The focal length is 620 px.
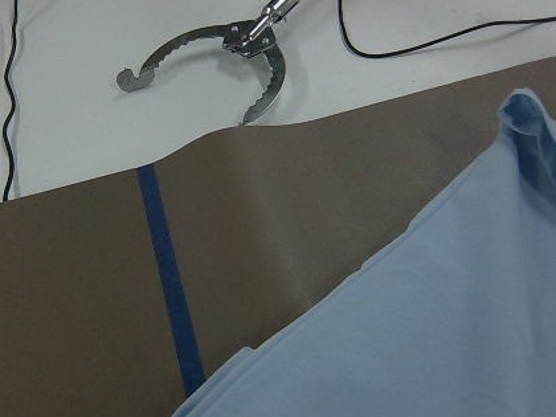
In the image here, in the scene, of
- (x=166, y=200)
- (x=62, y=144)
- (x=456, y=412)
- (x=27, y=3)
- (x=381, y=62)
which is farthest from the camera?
(x=27, y=3)

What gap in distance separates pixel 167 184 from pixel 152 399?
125mm

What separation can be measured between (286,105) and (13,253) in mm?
291

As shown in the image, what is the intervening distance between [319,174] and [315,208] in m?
0.025

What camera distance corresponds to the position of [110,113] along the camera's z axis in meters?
0.546

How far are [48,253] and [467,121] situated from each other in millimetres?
247

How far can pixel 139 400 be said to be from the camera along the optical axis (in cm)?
26.6

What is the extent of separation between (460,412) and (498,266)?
2.92 inches

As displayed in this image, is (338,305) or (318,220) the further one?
(318,220)

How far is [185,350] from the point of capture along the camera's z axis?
280mm

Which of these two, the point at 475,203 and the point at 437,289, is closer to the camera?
the point at 437,289

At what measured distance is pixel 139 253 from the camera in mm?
317

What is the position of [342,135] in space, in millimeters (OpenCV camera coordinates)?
(37, -42, 362)

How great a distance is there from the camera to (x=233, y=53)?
23.08 inches

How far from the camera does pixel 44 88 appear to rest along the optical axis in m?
0.573

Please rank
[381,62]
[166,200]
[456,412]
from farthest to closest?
[381,62] → [166,200] → [456,412]

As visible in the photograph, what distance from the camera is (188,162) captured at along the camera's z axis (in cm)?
35.2

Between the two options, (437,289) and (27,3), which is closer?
(437,289)

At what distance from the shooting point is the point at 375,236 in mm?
318

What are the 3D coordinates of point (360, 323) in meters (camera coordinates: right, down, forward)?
(0.036, 0.050, 0.270)

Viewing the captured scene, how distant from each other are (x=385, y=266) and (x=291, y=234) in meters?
0.055

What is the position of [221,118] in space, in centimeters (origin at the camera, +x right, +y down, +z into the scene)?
(-4.9, -7.7, 53.2)

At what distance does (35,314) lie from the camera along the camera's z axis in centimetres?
29.6
